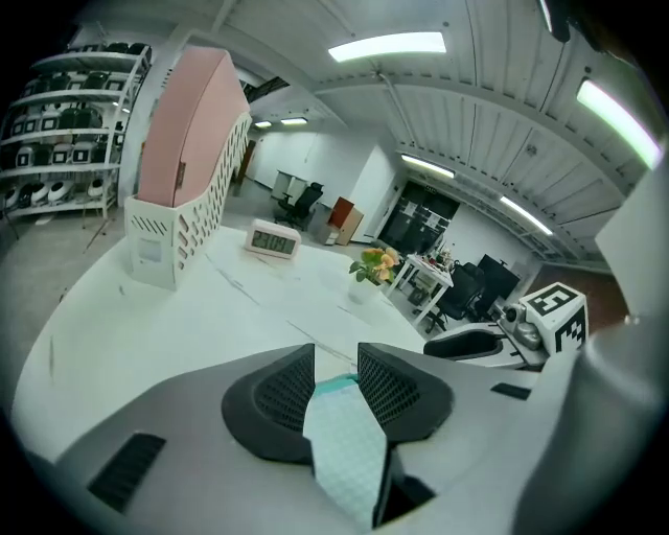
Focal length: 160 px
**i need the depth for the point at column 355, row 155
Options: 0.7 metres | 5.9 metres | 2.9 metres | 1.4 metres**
2.9 metres

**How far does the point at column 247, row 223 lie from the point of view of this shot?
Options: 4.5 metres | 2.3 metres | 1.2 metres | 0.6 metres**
2.3 metres

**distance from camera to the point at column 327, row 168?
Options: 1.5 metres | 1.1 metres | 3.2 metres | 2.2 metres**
3.2 metres

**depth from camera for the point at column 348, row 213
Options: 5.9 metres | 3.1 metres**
3.1 metres

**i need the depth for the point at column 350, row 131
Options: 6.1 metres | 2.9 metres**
2.9 metres

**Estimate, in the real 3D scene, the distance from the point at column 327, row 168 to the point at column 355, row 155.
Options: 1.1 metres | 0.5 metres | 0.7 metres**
0.7 metres

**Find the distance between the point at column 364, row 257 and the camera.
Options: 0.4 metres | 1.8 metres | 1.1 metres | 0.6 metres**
0.4 metres

